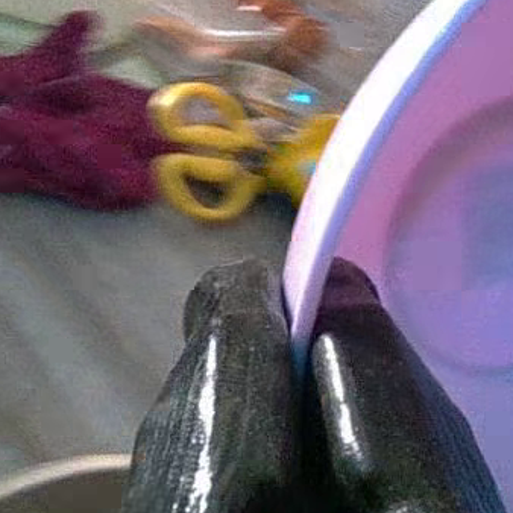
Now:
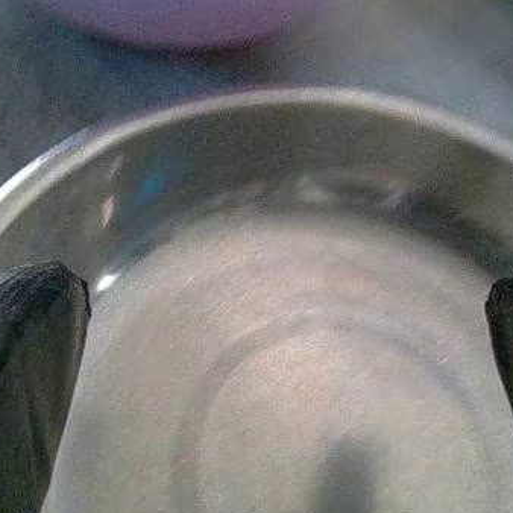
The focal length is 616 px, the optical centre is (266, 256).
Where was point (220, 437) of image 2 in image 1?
out of view
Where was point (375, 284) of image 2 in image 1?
out of view
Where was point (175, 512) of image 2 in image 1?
out of view
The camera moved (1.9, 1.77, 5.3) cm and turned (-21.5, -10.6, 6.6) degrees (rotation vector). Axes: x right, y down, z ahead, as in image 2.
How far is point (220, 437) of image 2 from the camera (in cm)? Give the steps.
Match in image 1: out of view, so can't triangulate
Estimated depth ≈ 12.0 cm
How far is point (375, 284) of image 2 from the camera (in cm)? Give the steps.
Match in image 1: out of view, so can't triangulate
Estimated depth ≈ 14.3 cm
